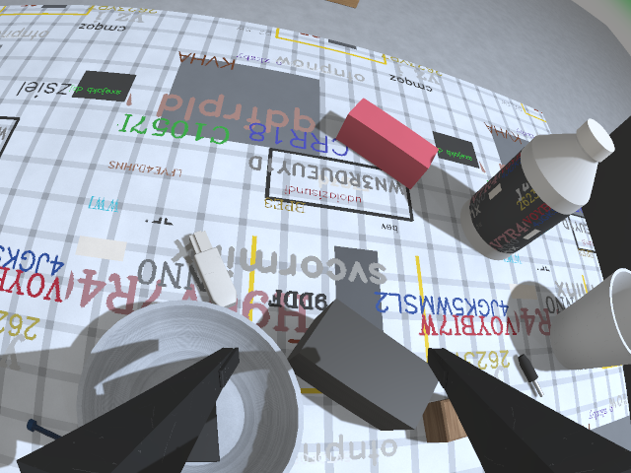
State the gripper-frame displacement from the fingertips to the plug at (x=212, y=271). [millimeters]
left: 76, up: 23 and forward: 82
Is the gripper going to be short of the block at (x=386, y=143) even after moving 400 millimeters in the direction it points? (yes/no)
no
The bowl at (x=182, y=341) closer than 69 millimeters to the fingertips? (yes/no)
no
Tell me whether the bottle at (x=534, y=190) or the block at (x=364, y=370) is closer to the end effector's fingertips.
block
